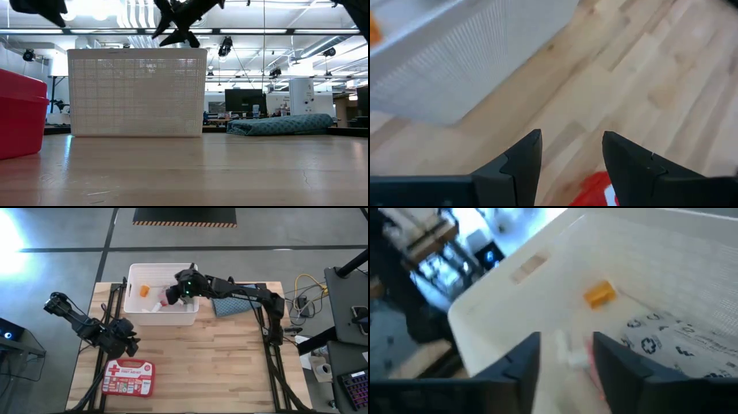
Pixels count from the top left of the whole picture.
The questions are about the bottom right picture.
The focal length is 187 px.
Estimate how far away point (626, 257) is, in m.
0.335
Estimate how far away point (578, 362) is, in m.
0.350
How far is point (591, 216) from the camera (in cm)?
33.9
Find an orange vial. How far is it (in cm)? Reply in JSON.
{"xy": [600, 293], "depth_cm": 40.9}
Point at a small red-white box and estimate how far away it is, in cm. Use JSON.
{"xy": [572, 355], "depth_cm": 36.7}
